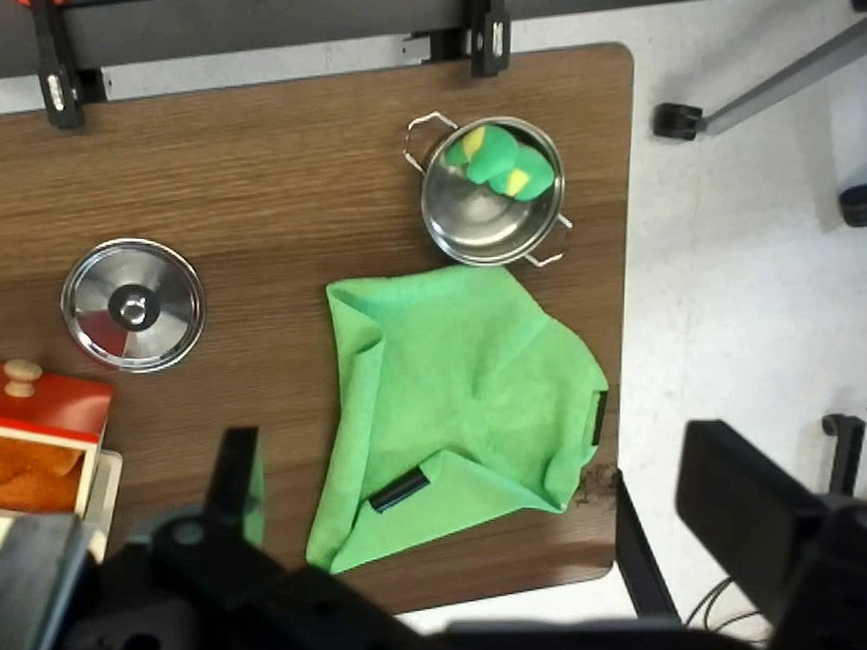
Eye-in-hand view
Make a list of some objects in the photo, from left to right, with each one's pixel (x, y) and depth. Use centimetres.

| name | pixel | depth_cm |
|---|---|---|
| silver pot lid | [132, 304] | 51.9 |
| green cloth | [458, 374] | 56.2 |
| silver metal pot | [469, 223] | 51.6 |
| green and yellow toy | [490, 154] | 48.2 |

